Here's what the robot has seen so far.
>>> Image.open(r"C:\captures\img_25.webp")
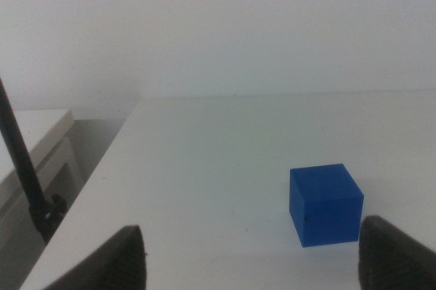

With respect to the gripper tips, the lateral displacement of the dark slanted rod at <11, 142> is 27 cm to the left.
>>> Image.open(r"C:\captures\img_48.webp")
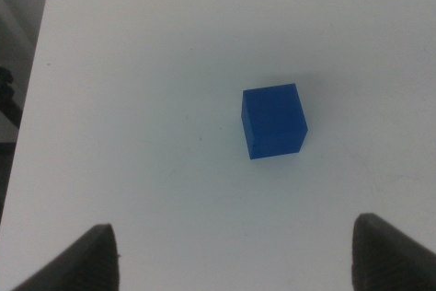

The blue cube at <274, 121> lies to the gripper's right.
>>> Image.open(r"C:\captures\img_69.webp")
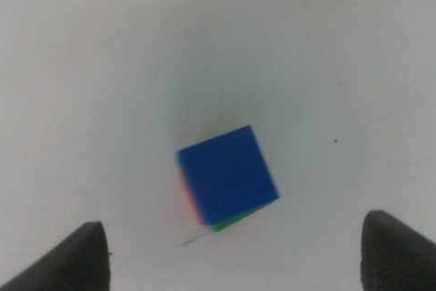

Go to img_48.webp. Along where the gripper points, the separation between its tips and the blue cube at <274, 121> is 24 cm.
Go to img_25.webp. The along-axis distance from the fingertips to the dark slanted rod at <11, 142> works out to 31 cm.
